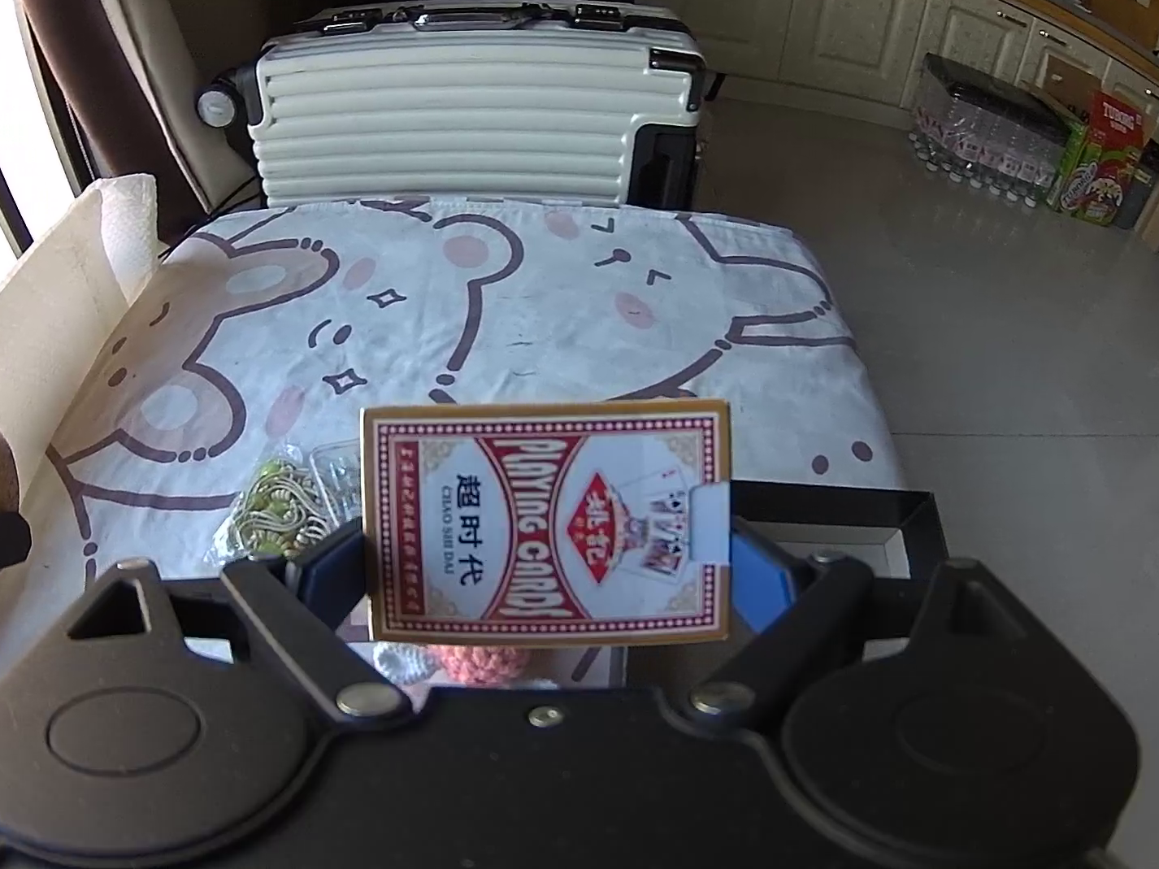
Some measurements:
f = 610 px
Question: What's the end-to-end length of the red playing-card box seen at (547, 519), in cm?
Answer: 7.2

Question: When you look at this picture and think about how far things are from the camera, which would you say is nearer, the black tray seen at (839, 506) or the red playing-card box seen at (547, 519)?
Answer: red playing-card box

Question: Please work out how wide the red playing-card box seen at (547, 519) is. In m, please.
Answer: 0.047

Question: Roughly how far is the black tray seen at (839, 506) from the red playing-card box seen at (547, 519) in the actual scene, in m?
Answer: 0.309

